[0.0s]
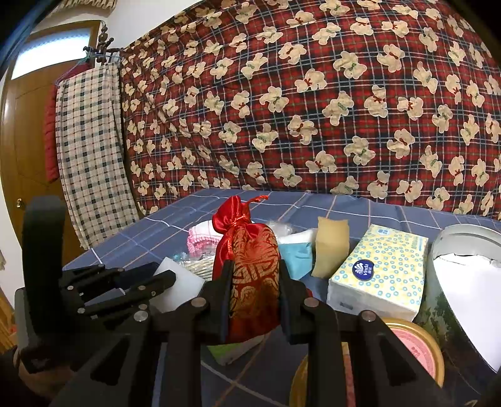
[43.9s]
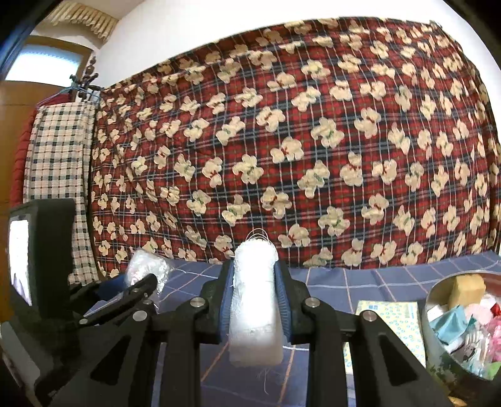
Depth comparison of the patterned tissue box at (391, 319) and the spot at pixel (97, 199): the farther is the spot at pixel (97, 199).
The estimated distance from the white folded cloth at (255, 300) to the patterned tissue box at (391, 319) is 18cm.
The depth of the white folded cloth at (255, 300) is 10cm.
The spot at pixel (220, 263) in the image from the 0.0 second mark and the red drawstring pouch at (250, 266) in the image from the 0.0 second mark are 3cm apart.
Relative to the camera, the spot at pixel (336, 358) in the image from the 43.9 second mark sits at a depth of 4cm.
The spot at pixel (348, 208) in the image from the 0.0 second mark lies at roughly 40cm from the camera.
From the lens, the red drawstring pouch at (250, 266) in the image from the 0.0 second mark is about 11cm away.
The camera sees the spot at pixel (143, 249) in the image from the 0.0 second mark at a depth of 33cm.
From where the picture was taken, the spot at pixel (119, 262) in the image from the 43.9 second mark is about 68cm away.
